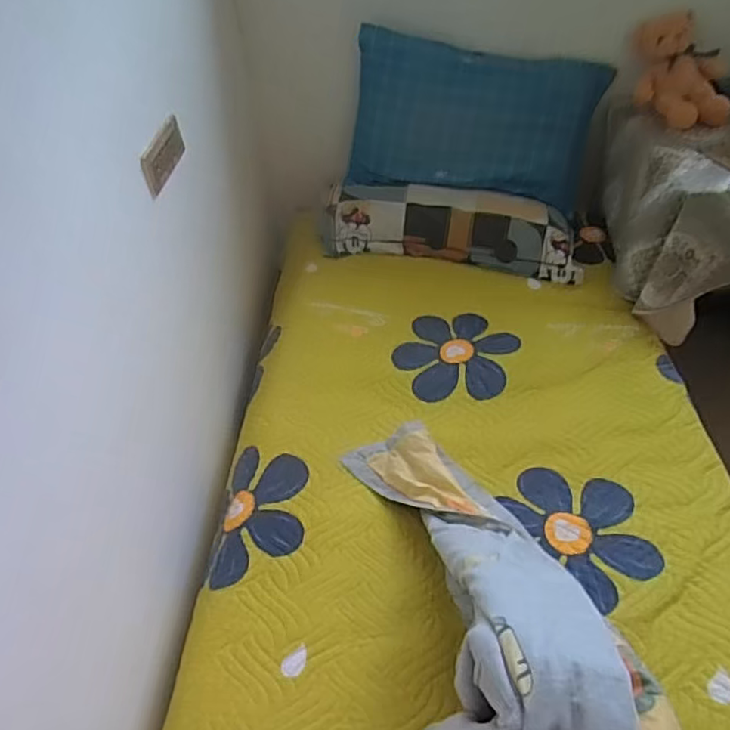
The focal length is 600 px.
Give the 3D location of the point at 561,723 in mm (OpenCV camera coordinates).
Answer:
(125, 229, 381)

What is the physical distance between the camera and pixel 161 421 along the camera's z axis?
1014 mm

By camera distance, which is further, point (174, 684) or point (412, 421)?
point (412, 421)

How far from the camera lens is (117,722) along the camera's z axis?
0.83m

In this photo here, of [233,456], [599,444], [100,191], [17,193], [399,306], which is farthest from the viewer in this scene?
[399,306]

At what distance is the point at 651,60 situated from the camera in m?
1.55

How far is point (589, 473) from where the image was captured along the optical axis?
3.632ft

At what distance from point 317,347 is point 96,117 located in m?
0.66

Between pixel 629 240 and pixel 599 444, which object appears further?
pixel 629 240

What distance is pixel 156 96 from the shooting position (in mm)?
1000

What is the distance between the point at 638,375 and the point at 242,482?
854 millimetres

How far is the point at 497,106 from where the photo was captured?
63.59 inches

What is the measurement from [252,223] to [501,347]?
943mm

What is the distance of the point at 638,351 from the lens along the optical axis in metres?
1.33

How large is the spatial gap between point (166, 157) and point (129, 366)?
0.38 m

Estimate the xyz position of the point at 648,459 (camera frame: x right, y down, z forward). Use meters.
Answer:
(0.527, 0.177, 1.111)

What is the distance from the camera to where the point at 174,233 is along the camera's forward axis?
42.32 inches

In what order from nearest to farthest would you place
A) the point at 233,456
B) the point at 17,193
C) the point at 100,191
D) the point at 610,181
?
the point at 17,193 < the point at 100,191 < the point at 233,456 < the point at 610,181

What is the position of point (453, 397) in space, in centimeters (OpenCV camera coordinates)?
(18.8, 7.0, 126.3)

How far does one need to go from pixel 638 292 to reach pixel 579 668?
1.20m

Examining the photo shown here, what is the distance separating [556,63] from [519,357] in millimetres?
834

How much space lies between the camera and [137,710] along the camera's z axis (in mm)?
876
